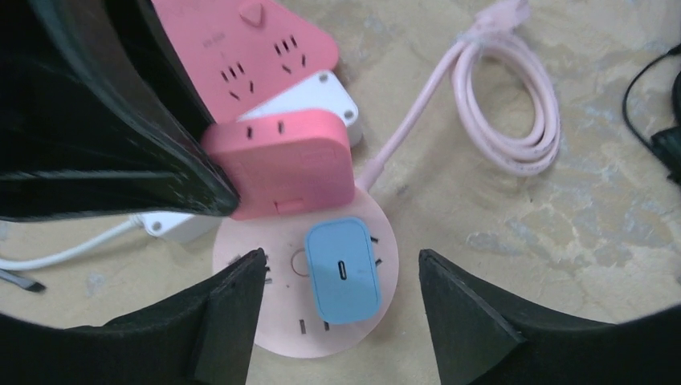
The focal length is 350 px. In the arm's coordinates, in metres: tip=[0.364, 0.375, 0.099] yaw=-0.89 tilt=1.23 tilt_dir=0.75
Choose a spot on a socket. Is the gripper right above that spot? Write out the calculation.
Socket: pixel (251, 50)
Spot straight below the gripper: (342, 259)
Offset right in the picture: about -0.070 m
Offset up in the picture: about 0.154 m
Picture right, in the arm's axes = (cos(yaw), sin(yaw)) = (cos(-0.89), sin(-0.89)) = (0.629, -0.777)
Picture up, in the arm's axes = (-sin(yaw), cos(yaw)) = (0.777, 0.629)
Move = offset right * picture right + offset up * picture up = -0.070 * (0.629, -0.777) + 0.154 * (0.777, 0.629) = (0.076, 0.151) m
Target = tip + move = (0.364, 0.375) + (0.076, 0.151) = (0.440, 0.526) m
Length of the move = sqrt(0.076^2 + 0.151^2) = 0.169 m
Lined up (within 0.02 m)? 0.169 >= 0.02, so no
